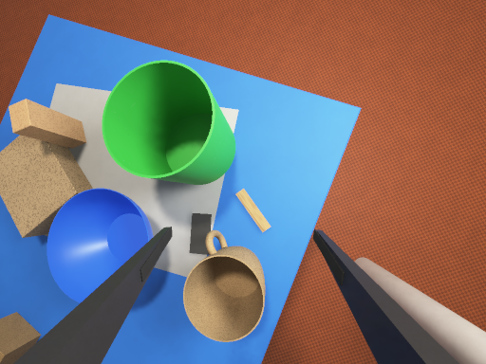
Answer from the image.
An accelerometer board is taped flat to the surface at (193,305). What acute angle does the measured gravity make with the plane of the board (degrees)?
1°
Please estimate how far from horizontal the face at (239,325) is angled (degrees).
88°
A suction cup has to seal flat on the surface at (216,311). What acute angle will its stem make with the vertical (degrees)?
85°
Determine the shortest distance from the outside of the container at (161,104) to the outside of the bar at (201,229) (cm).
4.9 centimeters
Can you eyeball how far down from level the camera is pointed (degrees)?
80°
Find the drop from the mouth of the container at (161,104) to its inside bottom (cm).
13.6 centimeters
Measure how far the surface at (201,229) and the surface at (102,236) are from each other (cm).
18.2 centimeters
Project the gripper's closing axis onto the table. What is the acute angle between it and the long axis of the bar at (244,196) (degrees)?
53°
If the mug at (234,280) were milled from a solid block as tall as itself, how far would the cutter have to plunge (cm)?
9.3 centimeters
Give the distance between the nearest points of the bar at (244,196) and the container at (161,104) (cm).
4.0 centimeters
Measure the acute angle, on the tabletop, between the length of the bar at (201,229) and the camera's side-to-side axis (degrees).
87°
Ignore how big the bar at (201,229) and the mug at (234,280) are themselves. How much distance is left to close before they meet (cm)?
1.3 centimeters
